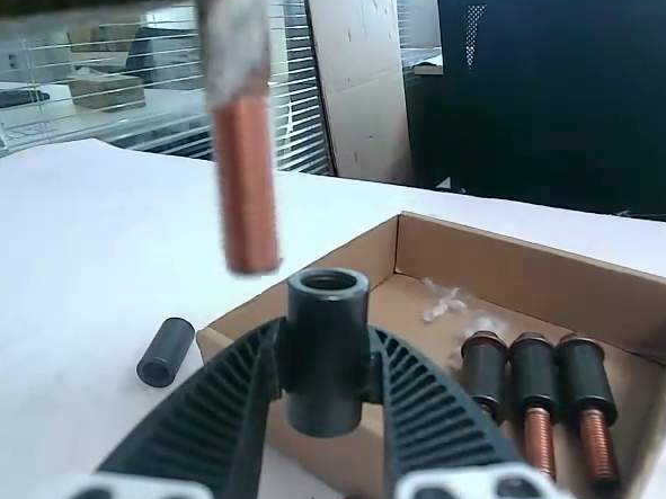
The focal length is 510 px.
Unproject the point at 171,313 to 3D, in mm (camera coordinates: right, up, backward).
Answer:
(-95, -38, -303)

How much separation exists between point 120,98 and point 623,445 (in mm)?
1030

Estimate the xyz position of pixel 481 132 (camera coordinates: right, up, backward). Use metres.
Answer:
(0.212, 0.167, -0.724)

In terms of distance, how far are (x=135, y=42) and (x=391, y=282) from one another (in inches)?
37.00

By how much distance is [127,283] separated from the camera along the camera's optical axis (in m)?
0.342

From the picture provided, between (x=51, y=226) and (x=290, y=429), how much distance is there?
1.145 ft

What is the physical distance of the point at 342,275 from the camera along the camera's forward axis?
0.442ft

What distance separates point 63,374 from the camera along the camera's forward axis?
9.96 inches

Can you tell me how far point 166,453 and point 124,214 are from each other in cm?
41.8

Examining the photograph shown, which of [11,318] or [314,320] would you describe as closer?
[314,320]

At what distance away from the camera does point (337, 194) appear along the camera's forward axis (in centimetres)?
49.7

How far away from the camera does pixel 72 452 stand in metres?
0.208

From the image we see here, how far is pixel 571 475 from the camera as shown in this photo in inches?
7.17

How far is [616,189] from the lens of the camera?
0.646 metres

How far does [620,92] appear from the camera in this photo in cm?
59.6

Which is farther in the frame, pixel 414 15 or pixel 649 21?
pixel 414 15

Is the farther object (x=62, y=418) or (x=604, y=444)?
(x=62, y=418)
